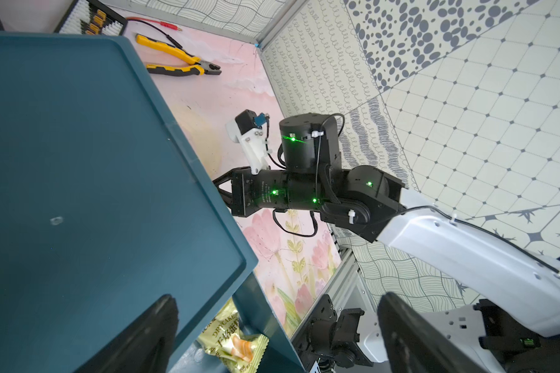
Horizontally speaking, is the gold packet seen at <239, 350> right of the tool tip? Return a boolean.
False
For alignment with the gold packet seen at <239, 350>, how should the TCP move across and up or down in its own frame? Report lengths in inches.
1.5 in left; 5.2 in down.
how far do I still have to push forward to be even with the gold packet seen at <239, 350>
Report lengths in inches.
2.0 in forward.
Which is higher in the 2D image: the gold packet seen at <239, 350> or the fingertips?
The fingertips.
